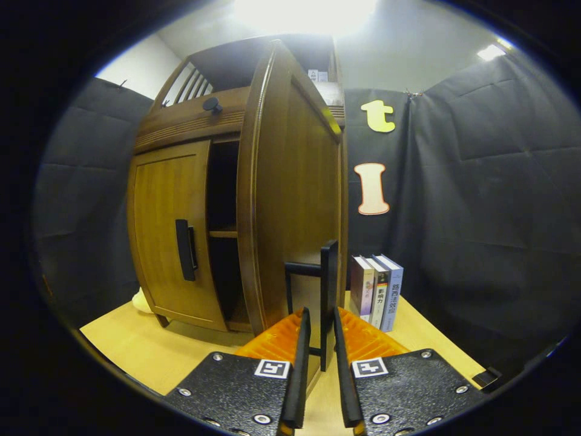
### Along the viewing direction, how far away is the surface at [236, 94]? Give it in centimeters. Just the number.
36.5

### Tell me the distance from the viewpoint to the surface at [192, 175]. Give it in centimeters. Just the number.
37.6

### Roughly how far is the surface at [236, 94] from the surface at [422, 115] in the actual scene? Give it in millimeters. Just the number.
976

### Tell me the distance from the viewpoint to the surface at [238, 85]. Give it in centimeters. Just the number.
64.0

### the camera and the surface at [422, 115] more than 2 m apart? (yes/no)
no

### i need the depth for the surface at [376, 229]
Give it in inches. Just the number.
39.0

